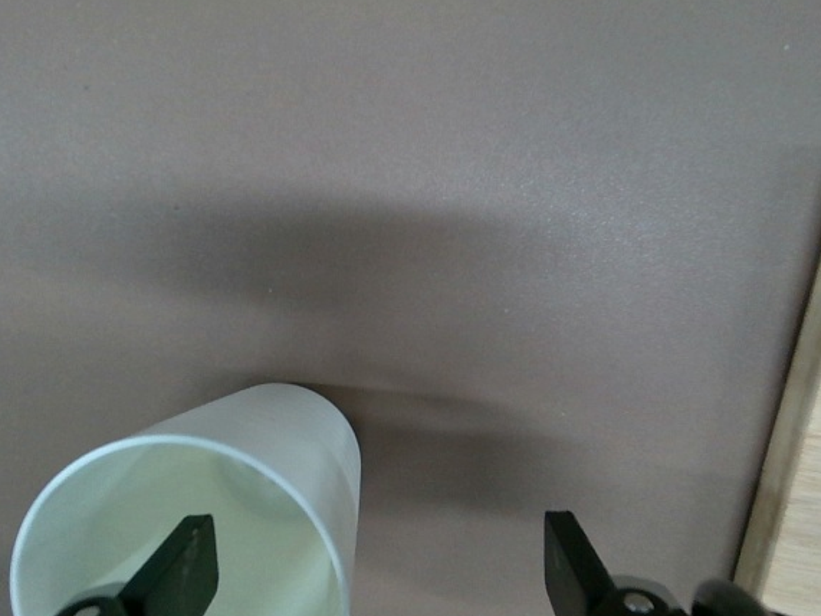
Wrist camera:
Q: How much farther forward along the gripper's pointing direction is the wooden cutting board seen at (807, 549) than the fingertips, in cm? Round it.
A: About 1cm
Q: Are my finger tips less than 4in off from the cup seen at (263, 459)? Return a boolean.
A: True
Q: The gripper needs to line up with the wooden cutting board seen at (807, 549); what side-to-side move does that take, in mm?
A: Right: 137mm
